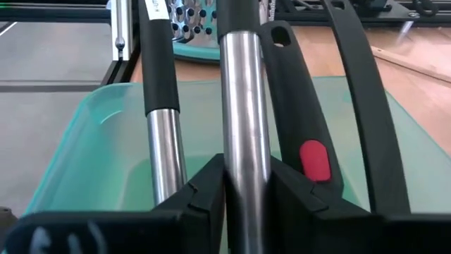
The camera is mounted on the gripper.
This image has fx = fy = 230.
the silver handle at x=246, y=166/the perforated grater farther from lens = the perforated grater
the red button width across = 1.2 centimeters
d(the black-and-silver handle at x=161, y=106, the red button at x=316, y=161) = 7.9 centimeters
real distance the perforated grater at x=194, y=28 to the silver handle at x=246, y=166 = 22.0 centimeters
longest side of the red button = 2.0 centimeters
